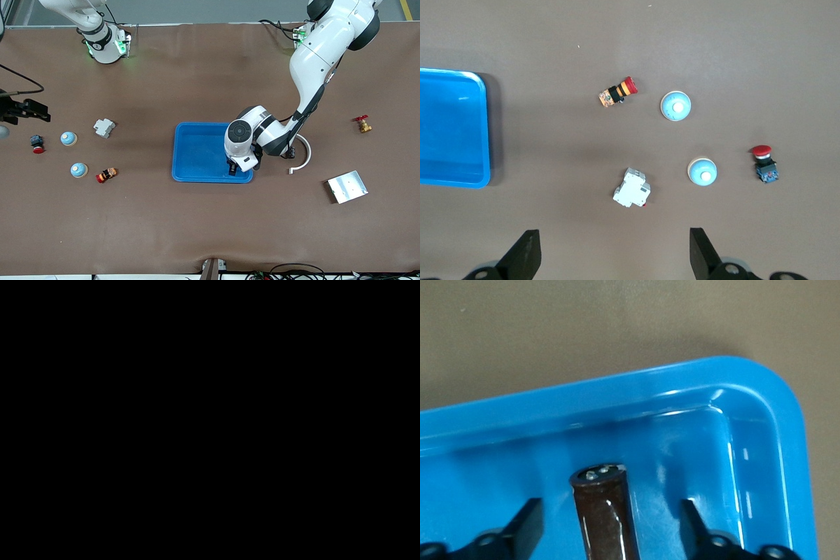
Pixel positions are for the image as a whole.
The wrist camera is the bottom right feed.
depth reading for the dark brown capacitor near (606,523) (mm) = 130
